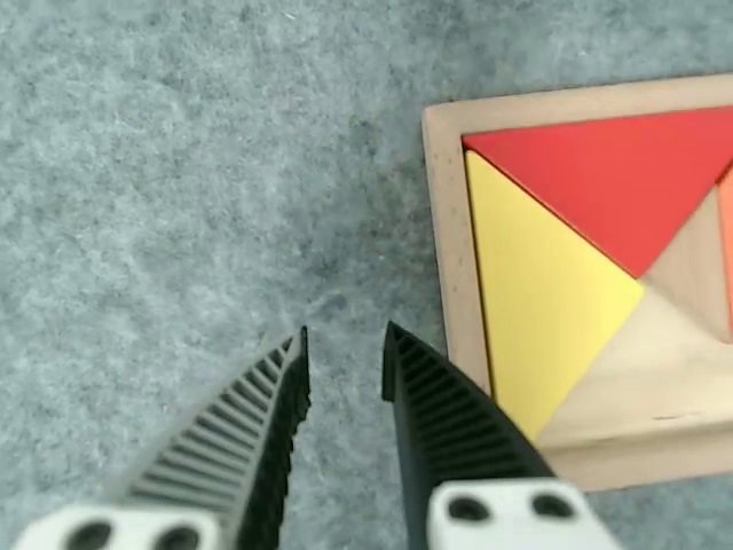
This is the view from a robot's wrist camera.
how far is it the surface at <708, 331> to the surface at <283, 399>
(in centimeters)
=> 13.6 cm.
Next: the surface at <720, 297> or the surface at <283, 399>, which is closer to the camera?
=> The surface at <283, 399>.
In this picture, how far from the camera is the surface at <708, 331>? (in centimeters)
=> 16.1 cm.
